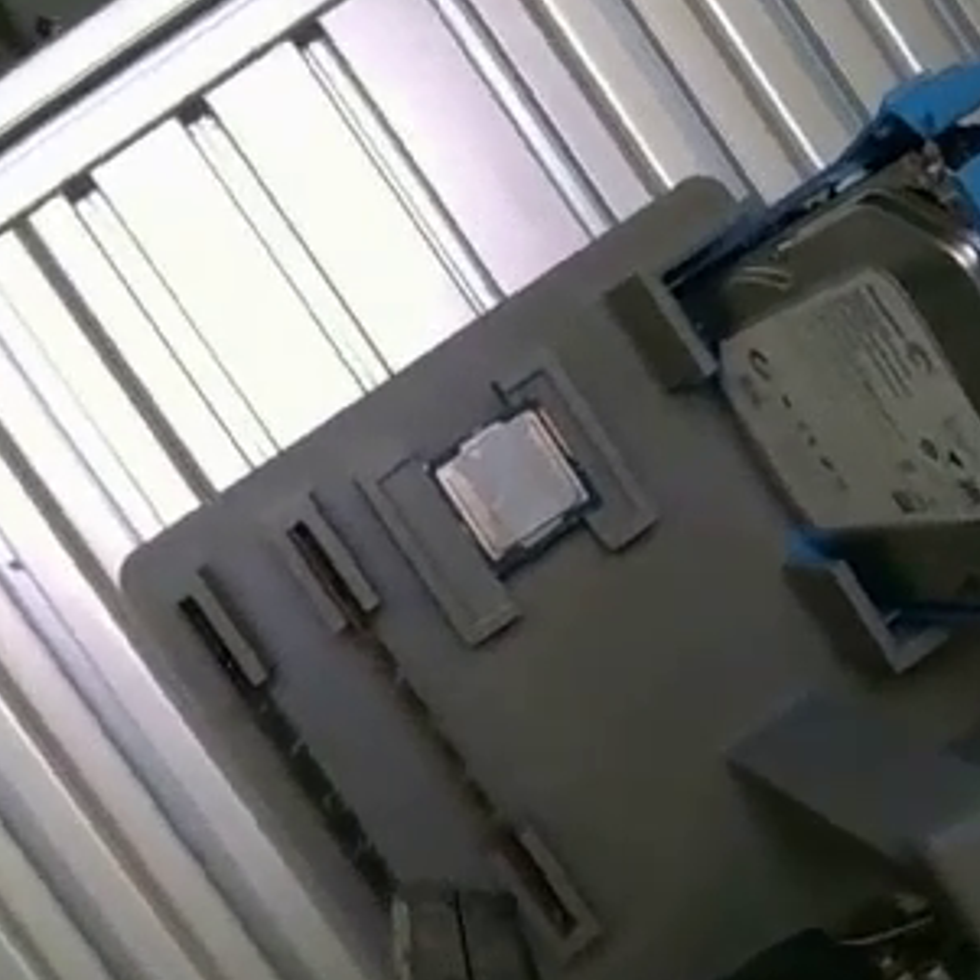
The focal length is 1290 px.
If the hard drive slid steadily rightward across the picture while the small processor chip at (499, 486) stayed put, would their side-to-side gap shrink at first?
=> No
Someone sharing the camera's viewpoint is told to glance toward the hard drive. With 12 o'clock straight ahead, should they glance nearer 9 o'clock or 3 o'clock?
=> 3 o'clock
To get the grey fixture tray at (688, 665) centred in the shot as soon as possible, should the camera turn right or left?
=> Right
